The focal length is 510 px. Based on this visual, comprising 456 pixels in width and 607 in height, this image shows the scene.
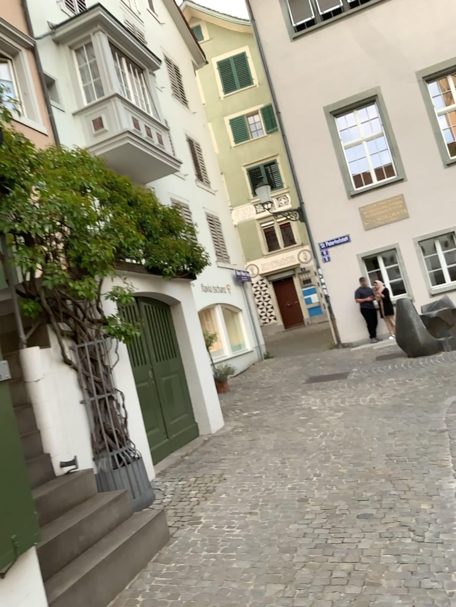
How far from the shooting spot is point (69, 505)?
11.0 ft

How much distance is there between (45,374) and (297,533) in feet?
7.30

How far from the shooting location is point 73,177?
444 cm

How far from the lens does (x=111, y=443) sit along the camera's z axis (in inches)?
175

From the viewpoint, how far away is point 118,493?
12.2 ft

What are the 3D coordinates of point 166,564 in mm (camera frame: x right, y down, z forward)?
(-401, 1683, 3264)

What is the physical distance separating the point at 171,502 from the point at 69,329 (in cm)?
170

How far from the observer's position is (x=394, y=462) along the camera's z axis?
445cm

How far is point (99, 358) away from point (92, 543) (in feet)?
5.76

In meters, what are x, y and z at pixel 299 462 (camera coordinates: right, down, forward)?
(0.67, 1.54, 4.87)

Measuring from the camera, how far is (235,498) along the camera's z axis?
13.8ft

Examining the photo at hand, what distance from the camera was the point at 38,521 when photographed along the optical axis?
3.01m

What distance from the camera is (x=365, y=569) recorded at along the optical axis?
2820 mm

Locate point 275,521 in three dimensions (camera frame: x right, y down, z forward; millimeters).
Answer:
(332, 1569, 3635)

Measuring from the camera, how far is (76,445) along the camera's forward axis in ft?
13.8
